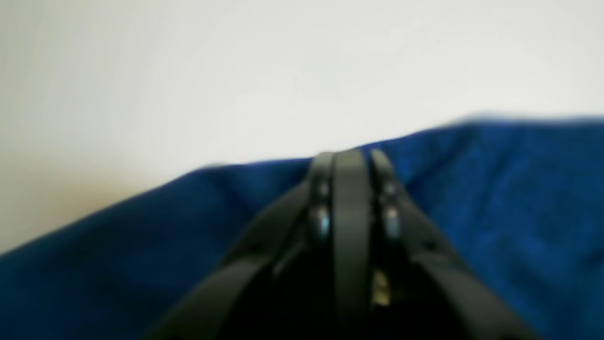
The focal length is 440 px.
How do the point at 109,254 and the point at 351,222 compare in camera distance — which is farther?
the point at 109,254

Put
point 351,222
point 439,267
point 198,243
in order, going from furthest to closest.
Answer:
point 198,243 → point 351,222 → point 439,267

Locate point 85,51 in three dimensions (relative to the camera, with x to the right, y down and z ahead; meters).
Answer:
(-0.070, -0.038, 0.152)

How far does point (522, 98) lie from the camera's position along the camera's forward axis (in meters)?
0.11

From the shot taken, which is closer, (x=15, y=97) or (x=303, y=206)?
(x=303, y=206)

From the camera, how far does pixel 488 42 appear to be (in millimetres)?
113

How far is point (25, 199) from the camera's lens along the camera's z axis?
14.6 cm

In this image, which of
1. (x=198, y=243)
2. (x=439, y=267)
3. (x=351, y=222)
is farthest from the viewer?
(x=198, y=243)

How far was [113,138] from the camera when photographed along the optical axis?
14.1 centimetres

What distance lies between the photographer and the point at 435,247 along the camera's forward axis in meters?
0.08

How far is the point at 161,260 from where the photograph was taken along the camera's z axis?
135 millimetres

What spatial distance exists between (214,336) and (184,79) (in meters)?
0.09

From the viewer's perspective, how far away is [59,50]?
15.5cm

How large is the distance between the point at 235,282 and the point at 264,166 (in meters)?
0.05

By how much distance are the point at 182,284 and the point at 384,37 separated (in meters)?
0.09

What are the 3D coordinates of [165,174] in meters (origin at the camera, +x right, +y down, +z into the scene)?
(-0.040, 0.002, 0.134)

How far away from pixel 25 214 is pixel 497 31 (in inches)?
5.91

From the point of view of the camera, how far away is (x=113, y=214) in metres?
0.14

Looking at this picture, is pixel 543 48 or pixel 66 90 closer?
pixel 543 48

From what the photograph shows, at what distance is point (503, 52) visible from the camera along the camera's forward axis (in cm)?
11.2

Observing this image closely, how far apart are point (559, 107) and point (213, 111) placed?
0.10 metres

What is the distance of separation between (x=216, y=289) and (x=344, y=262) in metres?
0.03

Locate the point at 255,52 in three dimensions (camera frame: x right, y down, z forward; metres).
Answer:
(-0.013, -0.034, 0.133)
